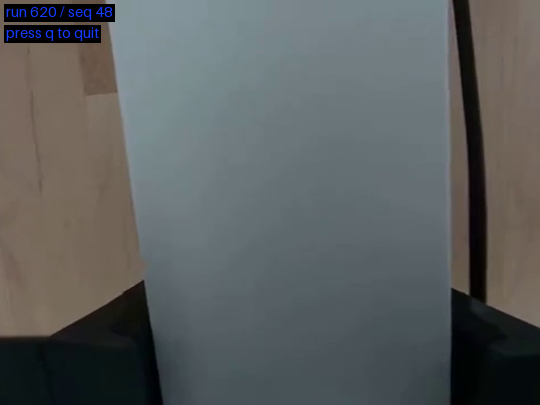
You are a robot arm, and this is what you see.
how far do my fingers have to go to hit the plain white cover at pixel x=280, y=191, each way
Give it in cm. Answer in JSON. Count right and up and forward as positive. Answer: {"right_cm": -0.5, "up_cm": 3.5, "forward_cm": -3.5}
